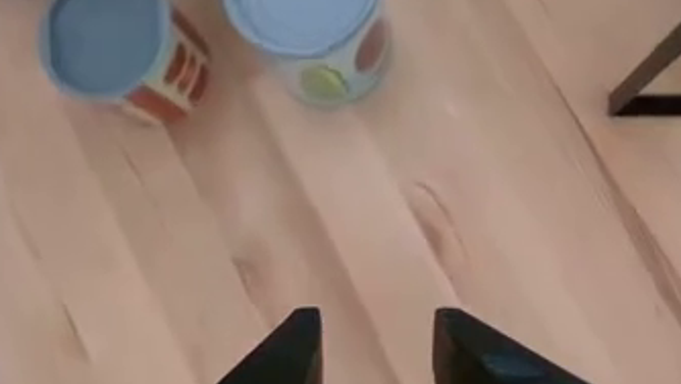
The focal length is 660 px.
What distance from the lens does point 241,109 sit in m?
0.348

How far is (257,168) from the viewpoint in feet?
1.125

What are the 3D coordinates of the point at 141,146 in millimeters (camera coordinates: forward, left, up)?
(353, 107, 24)

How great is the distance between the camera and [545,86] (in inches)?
12.97

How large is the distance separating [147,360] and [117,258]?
0.056 m

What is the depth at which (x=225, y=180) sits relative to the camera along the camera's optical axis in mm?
344

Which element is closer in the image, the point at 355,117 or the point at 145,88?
the point at 145,88

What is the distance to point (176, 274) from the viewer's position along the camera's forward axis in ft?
1.120

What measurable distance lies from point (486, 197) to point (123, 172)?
190 millimetres

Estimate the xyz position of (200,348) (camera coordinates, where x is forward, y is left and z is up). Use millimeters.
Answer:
(335, 72, -80)

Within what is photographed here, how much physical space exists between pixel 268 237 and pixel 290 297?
1.27 inches

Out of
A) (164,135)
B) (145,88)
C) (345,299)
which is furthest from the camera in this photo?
(164,135)

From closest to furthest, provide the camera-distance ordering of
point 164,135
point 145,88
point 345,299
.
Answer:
point 145,88
point 345,299
point 164,135

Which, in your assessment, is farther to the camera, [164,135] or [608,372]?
[164,135]

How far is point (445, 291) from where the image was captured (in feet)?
1.060

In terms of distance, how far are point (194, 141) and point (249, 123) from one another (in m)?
0.031

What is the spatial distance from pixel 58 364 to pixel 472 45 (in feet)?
0.890

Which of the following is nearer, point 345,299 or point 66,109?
point 345,299

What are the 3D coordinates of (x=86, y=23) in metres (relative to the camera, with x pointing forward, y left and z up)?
(0.308, 0.118, 0.078)

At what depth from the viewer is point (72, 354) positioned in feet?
1.126

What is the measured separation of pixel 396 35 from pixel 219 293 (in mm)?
160

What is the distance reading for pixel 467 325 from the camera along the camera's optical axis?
0.098 m

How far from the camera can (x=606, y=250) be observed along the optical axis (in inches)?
12.44
